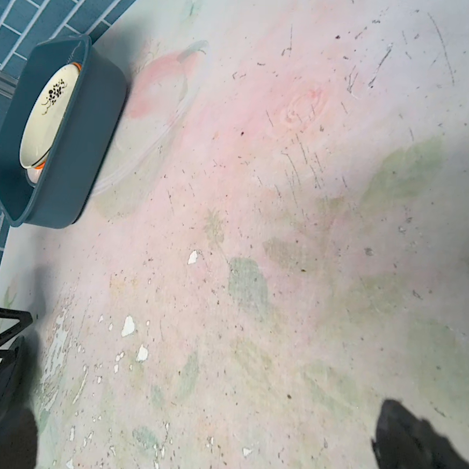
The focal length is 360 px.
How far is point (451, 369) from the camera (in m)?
0.164
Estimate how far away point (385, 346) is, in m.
0.186
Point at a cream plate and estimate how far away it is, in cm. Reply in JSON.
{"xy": [52, 101], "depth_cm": 54.5}
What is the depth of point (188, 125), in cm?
36.9
